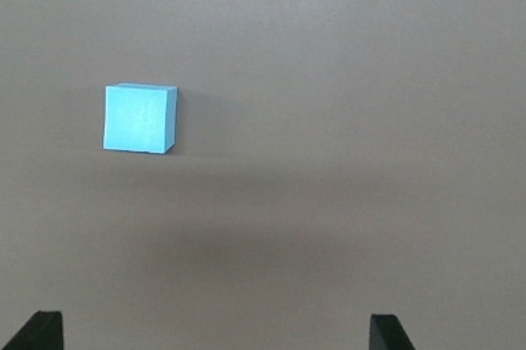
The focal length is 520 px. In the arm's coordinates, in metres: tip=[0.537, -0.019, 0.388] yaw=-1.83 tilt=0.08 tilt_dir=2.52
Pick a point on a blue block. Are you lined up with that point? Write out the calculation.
Blue block: at (140, 118)
Where the gripper would land: (252, 126)
Offset right in the picture ≈ -0.104 m
Offset up in the picture ≈ 0.018 m
Picture right, in the arm's axes = (cos(yaw), sin(yaw)) = (cos(-1.83), sin(-1.83)) = (-0.256, -0.967)
Picture up, in the arm's axes = (-sin(yaw), cos(yaw)) = (0.967, -0.256)
Move = offset right · picture right + offset up · picture up = -0.104 · (-0.256, -0.967) + 0.018 · (0.967, -0.256) = (0.044, 0.096) m
Goal = tip + move = (0.537, -0.019) + (0.044, 0.096) = (0.581, 0.077) m
Length of the move = √(0.044² + 0.096²) = 0.106 m
Lined up (within 0.02 m)? 0.106 ≥ 0.02, so no
